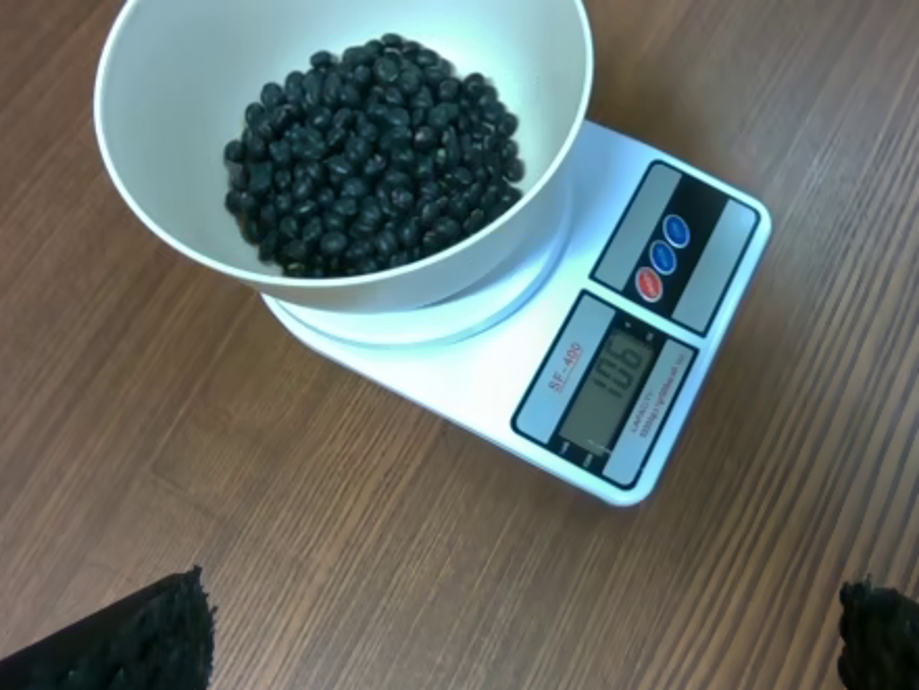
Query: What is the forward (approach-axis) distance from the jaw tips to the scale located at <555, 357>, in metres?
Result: About 0.183 metres.
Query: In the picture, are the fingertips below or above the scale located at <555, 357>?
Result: Below.
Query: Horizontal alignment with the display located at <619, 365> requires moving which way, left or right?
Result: Right.
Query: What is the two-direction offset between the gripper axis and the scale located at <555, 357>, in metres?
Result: Right 0.006 metres; down 0.043 metres.
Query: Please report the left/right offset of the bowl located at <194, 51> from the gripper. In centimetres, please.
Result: Left 13.3 centimetres.
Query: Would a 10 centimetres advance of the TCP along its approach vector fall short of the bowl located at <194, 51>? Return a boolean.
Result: True
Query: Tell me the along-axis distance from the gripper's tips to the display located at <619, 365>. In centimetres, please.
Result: About 18.4 centimetres.
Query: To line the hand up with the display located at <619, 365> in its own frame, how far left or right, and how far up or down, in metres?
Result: Right 0.033 metres; down 0.048 metres.
